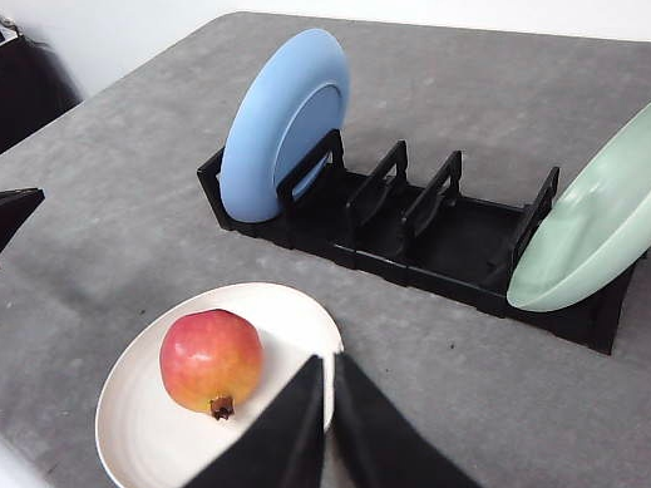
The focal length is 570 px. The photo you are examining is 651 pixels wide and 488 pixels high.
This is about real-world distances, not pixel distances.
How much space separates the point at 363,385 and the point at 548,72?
0.716 m

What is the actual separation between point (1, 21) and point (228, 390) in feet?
5.784

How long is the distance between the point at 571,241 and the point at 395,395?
194 millimetres

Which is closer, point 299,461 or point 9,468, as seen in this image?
point 299,461

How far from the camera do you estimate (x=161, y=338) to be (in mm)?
504

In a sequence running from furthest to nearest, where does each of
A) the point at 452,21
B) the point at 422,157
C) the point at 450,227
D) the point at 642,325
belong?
the point at 452,21, the point at 422,157, the point at 450,227, the point at 642,325

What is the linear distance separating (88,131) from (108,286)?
373 millimetres

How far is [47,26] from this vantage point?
162.0 cm

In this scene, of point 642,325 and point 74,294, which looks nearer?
point 642,325

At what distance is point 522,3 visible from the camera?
2.552 ft

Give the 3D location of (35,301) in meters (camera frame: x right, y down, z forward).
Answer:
(-0.305, 0.061, 0.603)

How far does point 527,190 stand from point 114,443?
0.436 m

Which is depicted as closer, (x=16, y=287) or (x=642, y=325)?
(x=642, y=325)

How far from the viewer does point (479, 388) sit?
422mm

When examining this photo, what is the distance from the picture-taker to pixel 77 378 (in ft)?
1.686

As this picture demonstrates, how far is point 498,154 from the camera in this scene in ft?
2.023

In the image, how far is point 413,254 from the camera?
50.6 cm

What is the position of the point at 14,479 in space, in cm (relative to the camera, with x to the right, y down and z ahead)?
(-24.5, 18.6, 45.1)

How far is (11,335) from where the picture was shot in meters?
0.572

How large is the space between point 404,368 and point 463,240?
0.145 m

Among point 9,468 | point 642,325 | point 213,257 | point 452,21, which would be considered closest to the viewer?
point 642,325

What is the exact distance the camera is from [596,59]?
710 millimetres

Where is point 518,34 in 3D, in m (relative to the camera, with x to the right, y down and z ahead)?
(0.272, -0.295, 0.799)
